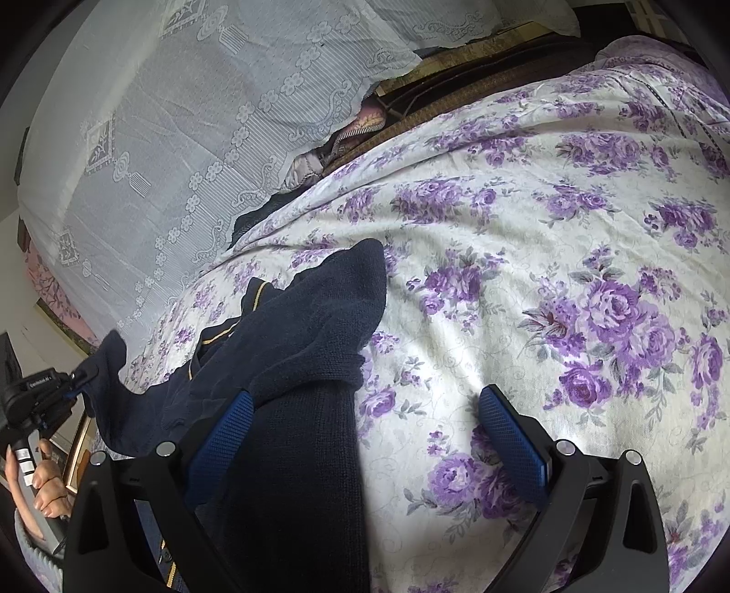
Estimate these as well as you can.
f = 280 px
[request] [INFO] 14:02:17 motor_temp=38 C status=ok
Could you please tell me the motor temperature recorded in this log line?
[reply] The recorded motor temperature is 38 C.
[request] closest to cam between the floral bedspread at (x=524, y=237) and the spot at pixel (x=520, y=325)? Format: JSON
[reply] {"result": "spot at pixel (x=520, y=325)"}
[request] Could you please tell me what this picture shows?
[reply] A dark navy garment with yellow trim lies partly folded on a purple and white floral cloth, with the jaws of a gripper in the foreground and another gripper holding the garment at the left.
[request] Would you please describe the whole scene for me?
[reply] A dark garment is spread over a white cloth patterned with purple roses, and a hand at the left holds a black gripper device that grasps part of it. Behind it, a sheer white patterned fabric is draped over what looks like a stack of folded textiles. Two black gripper jaws with blue pads frame the bottom of the view.
